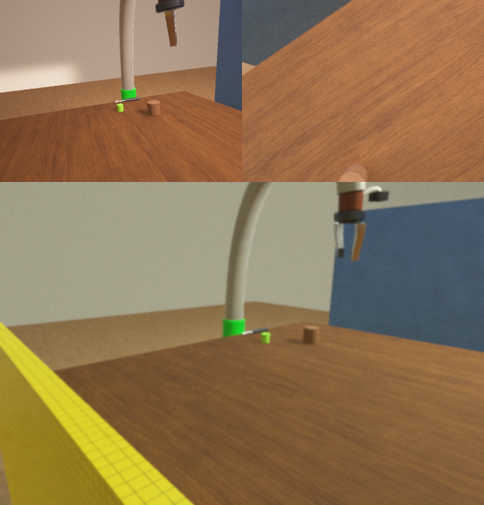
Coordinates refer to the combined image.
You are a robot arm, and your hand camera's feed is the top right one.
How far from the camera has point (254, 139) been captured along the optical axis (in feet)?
1.379

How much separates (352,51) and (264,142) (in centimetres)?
25.2

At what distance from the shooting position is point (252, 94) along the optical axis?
42.6 centimetres

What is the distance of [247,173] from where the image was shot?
41.8 cm

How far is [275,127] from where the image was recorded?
41.8 cm

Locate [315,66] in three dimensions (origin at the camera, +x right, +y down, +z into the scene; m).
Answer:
(-0.095, -0.049, 0.417)

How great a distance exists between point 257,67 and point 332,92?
16.5 cm

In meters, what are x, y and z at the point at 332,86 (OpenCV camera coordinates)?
(-0.060, -0.008, 0.411)

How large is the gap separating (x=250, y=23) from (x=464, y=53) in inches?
23.82

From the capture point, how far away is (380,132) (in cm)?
39.8

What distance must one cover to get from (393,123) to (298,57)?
22.8 centimetres

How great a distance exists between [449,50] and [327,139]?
291 mm

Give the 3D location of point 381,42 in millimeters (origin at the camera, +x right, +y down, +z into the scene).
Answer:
(37, -95, 407)

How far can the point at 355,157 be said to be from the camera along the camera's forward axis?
400 millimetres

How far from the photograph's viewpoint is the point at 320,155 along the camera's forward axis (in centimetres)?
40.6

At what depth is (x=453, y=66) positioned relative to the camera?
1.286 feet

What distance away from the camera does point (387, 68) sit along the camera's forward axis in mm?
403

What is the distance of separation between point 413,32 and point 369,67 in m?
0.109
